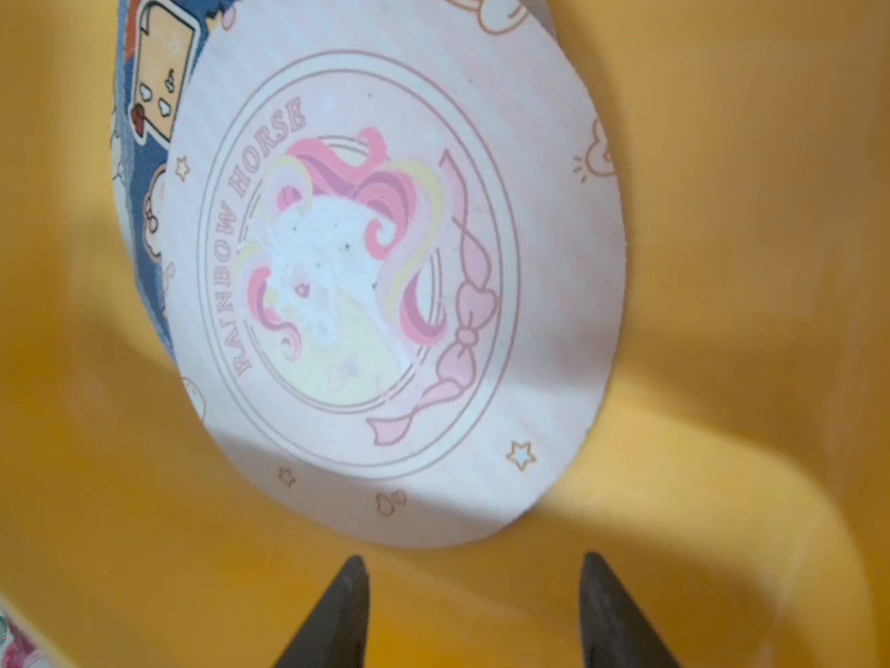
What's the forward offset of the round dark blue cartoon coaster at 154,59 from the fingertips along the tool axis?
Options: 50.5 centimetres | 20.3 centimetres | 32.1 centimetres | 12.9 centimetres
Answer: 12.9 centimetres
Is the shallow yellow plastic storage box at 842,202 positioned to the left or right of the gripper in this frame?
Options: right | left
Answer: right
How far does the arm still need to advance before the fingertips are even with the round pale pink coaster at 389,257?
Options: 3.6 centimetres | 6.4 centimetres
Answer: 6.4 centimetres
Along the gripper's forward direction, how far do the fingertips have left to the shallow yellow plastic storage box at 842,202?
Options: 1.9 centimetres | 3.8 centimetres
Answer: 3.8 centimetres
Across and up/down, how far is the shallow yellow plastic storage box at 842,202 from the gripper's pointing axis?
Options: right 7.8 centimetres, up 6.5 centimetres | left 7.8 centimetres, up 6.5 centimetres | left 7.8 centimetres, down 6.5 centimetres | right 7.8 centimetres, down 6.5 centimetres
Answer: right 7.8 centimetres, up 6.5 centimetres
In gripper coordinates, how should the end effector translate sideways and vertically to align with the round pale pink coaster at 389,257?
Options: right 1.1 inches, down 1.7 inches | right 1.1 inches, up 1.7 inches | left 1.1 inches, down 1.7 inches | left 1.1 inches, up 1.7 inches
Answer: left 1.1 inches, up 1.7 inches
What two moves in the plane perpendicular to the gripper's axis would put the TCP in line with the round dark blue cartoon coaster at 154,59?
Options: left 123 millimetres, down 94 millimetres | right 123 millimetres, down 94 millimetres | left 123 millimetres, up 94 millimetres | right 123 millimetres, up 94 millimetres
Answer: left 123 millimetres, up 94 millimetres
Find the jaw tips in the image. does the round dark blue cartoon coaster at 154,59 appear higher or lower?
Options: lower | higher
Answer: higher
